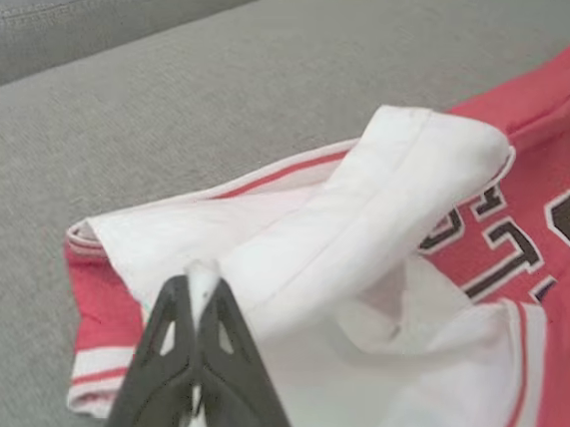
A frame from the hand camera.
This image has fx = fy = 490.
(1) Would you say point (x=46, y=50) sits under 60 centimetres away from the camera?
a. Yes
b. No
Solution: a
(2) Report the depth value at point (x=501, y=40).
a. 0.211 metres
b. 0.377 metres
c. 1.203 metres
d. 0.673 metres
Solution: b
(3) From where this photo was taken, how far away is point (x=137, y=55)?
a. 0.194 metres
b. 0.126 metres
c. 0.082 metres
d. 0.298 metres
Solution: d
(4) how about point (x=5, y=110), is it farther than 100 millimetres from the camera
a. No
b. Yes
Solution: b
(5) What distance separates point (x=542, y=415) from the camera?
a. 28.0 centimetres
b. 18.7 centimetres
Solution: b
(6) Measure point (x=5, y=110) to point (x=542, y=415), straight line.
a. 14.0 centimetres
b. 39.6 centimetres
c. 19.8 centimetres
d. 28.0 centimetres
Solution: d
